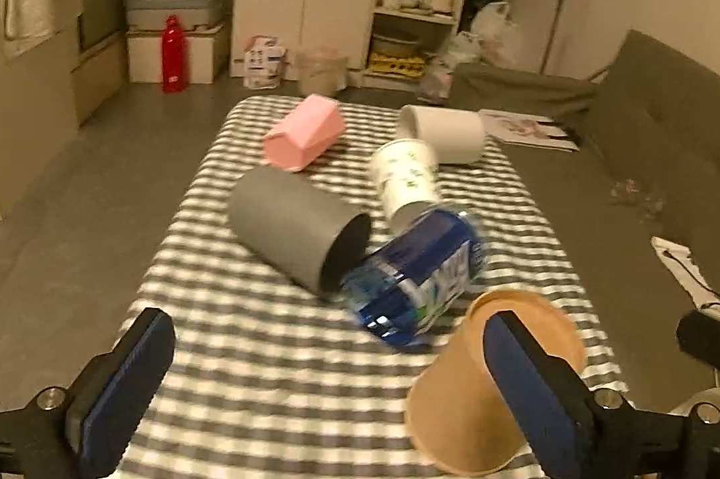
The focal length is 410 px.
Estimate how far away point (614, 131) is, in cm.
104.6
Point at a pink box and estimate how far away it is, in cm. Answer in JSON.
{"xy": [315, 125], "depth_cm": 44.1}
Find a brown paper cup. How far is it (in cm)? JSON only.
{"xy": [459, 419], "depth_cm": 18.1}
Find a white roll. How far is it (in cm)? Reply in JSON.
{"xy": [451, 131], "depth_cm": 46.7}
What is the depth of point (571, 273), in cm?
35.5
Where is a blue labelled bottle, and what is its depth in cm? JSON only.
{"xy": [407, 284], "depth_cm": 24.2}
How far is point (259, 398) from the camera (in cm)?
22.9
